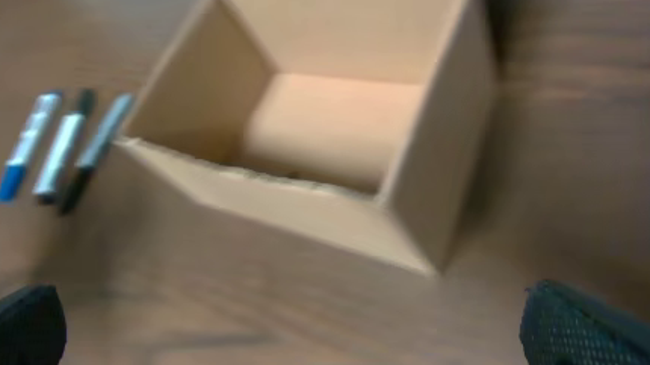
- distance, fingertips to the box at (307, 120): 11.5 in
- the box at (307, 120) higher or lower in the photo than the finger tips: higher
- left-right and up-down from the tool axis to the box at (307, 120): right: 0.5 in, down: 2.9 in
